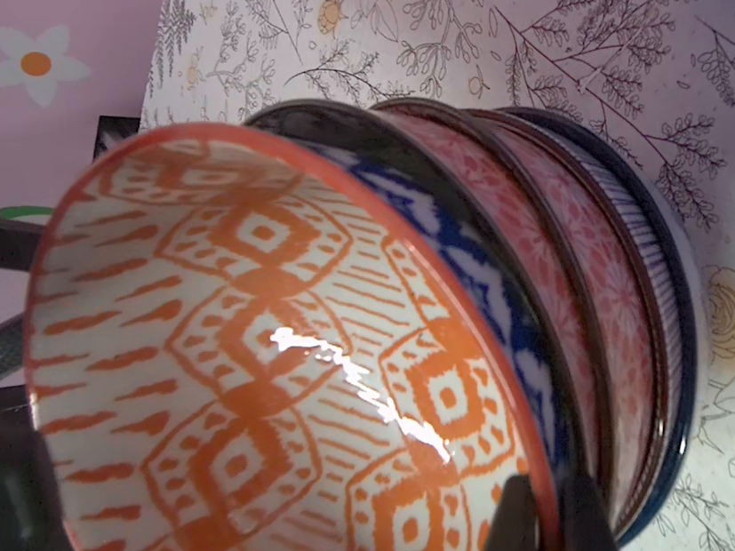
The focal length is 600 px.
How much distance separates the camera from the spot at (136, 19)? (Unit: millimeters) Approximately 560 millimetres
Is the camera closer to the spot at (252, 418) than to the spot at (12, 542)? No
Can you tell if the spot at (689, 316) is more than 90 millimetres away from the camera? Yes
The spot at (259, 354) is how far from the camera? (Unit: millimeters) Approximately 170 millimetres
